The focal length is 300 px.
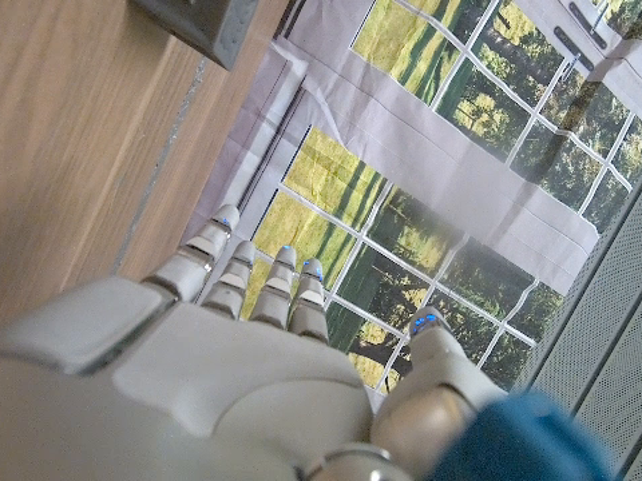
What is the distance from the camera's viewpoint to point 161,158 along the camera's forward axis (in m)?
0.317

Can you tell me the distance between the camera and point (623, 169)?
0.679 m

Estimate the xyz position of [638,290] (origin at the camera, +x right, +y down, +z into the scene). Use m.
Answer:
(1.271, 0.188, 1.237)

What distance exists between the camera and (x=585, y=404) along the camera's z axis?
1.200 metres

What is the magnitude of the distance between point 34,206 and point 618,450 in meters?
1.670

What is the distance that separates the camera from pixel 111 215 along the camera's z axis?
0.270 metres

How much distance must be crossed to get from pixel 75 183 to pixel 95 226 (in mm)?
61

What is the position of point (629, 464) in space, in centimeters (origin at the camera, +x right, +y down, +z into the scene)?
(105.2, 71.0, 103.6)

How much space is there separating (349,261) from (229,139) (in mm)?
323

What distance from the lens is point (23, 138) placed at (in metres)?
0.147

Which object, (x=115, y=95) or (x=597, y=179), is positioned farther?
(x=597, y=179)

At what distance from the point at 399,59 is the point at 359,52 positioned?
77 millimetres

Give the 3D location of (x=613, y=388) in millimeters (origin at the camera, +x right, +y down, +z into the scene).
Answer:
(1108, 521, 1157)

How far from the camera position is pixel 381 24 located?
1.897 ft

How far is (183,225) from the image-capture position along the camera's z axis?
1.782ft

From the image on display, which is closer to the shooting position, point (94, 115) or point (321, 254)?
point (94, 115)

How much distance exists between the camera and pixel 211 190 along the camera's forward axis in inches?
22.45

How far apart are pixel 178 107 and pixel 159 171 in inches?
2.74

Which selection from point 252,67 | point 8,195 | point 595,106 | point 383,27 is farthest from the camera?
point 595,106

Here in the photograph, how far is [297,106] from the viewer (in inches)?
22.65

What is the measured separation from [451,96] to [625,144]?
0.409 meters

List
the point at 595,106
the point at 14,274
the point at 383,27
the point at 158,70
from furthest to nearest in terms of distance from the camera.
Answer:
the point at 595,106 → the point at 383,27 → the point at 158,70 → the point at 14,274

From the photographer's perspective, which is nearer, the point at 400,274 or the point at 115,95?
the point at 115,95
